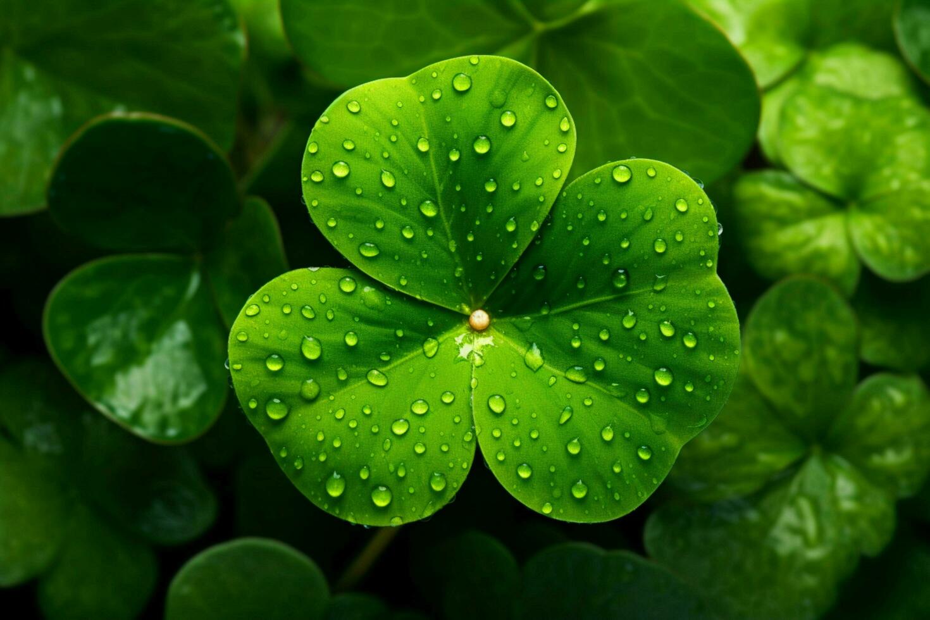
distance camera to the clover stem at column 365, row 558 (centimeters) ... 7.6
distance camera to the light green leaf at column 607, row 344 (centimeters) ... 5.6
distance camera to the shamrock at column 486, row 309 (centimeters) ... 5.9
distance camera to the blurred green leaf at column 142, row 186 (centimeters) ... 7.3
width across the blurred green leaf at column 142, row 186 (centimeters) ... 1.3
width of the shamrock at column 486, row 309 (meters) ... 0.027
